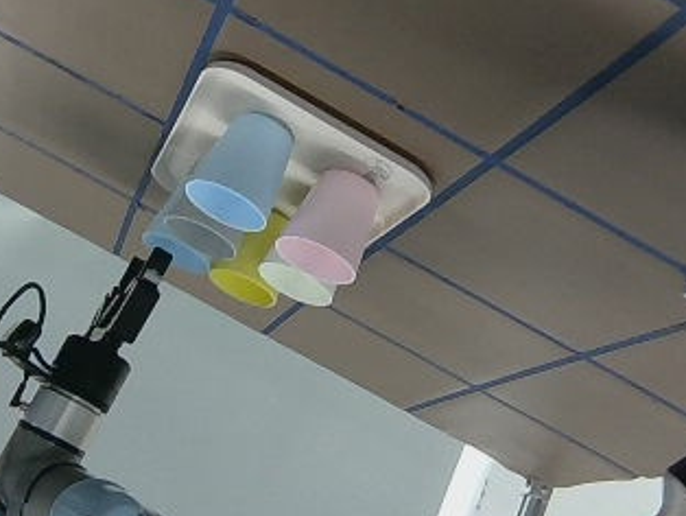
Input: which one is more distant the surface at (27, 81) or the surface at (36, 147)
Output: surface at (36, 147)
Input: How far off is the surface at (558, 440) from whoever took this picture? Report lengths in cm.
Output: 132.9
Input: depth of the surface at (630, 458)
Report lengths in cm.
Output: 127.5
Input: How far away from the viewer does the surface at (57, 95) sit? Report lengths in cm.
Output: 101.7
Input: Tell which is farther away: the surface at (420, 482) or the surface at (296, 7).
Output: surface at (420, 482)
